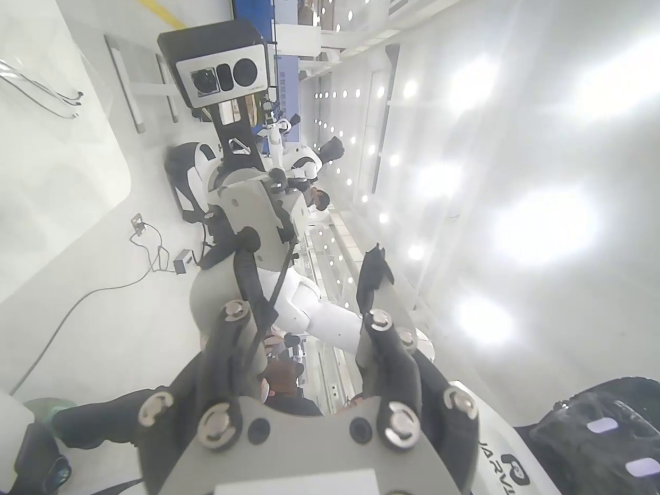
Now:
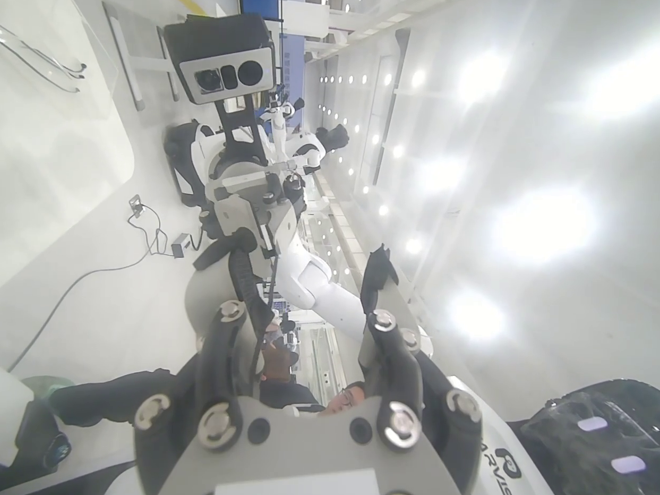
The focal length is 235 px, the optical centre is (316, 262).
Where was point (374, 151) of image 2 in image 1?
[371, 161]
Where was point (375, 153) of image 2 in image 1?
[372, 162]
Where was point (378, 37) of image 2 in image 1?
[369, 54]
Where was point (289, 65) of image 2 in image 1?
[285, 84]
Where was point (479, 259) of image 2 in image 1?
[482, 263]
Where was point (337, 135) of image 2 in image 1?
[333, 146]
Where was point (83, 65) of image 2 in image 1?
[79, 93]
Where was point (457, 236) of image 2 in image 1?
[459, 240]
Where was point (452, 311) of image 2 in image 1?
[458, 316]
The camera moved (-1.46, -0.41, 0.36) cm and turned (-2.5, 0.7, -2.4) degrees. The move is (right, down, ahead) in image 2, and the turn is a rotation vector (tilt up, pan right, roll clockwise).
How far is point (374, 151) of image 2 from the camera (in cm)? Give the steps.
Same point in image 1: (371, 161)
Lens distortion: small
Corrected for the turn = (371, 161) rotated by (2.5, -0.7, 2.4) degrees = (374, 151)
Shift in x = 374 − 374 = 0 px, too small to triangulate
Depth by eye ≈ 649.6 cm
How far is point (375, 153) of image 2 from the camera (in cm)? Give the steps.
Same point in image 1: (372, 162)
Lens distortion: small
Corrected for the turn = (372, 162) rotated by (2.5, -0.7, 2.4) degrees = (374, 152)
Shift in x = 374 − 375 = -1 px, too small to triangulate
Depth by eye ≈ 646.3 cm
